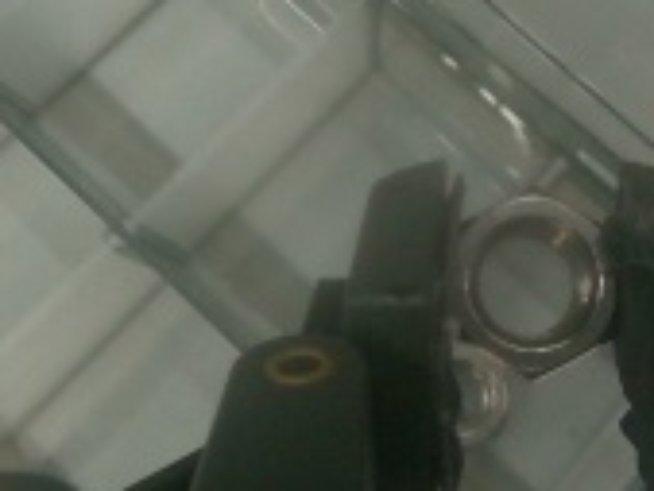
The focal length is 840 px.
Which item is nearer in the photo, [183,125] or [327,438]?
[327,438]

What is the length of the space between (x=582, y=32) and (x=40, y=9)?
0.384 feet

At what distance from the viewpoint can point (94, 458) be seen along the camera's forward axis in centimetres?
18.9

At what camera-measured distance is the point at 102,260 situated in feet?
0.50

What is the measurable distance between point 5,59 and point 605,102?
128mm

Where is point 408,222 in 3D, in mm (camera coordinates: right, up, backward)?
(9, 3, -91)

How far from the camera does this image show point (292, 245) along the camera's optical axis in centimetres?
19.1

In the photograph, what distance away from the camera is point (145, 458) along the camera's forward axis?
0.616 ft

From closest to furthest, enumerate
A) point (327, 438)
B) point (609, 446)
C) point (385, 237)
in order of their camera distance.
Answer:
point (327, 438) → point (385, 237) → point (609, 446)

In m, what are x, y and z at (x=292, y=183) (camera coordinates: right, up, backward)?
(-0.007, 0.014, -0.192)

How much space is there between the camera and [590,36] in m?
0.19

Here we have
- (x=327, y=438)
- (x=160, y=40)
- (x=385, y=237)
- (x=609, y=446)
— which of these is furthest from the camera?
(x=160, y=40)

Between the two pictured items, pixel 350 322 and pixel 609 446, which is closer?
pixel 350 322

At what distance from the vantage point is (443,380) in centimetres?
8.3

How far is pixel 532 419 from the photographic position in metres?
0.18

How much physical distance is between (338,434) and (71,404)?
0.14 meters

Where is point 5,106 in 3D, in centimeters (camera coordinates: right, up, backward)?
(-6.6, 2.9, -18.5)

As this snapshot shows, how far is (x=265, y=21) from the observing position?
0.20 metres

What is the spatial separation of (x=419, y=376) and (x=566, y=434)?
0.11 m

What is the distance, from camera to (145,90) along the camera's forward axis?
19.7 centimetres

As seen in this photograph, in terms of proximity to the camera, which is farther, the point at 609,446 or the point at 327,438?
the point at 609,446

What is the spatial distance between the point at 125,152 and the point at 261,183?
31mm

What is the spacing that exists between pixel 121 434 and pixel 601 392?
103mm
